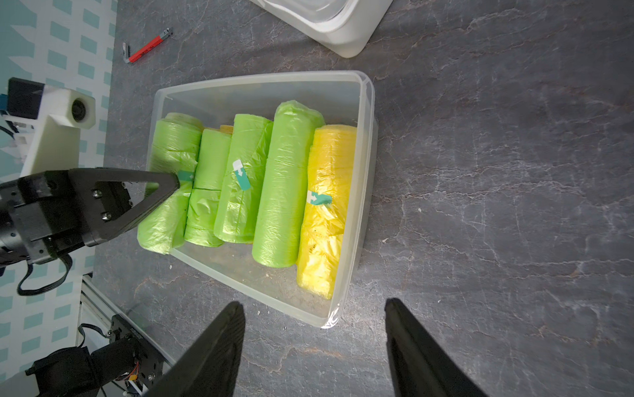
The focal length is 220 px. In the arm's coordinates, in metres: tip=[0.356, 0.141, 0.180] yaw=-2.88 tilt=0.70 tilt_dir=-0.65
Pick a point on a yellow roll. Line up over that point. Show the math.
Yellow roll: pixel (329, 172)
Spot straight below the gripper: (383, 251)
Offset right in the image ≈ -0.026 m
Offset up in the image ≈ 0.071 m
Image right, in the arm's axes = (cos(yaw), sin(yaw)) = (cos(-2.88), sin(-2.88)) = (-0.966, -0.259)
Image up, in the arm's axes = (-sin(yaw), cos(yaw)) = (0.259, -0.966)
Move = offset right · image right + offset up · image up = -0.026 · (-0.966, -0.259) + 0.071 · (0.259, -0.966) = (0.044, -0.062) m
Goal = tip + move = (0.356, 0.141) + (0.044, -0.062) = (0.400, 0.079) m
Distance to move = √(0.044² + (-0.062)²) = 0.076 m
Lined up before moving (within 0.02 m)? 0.076 ≥ 0.02, so no
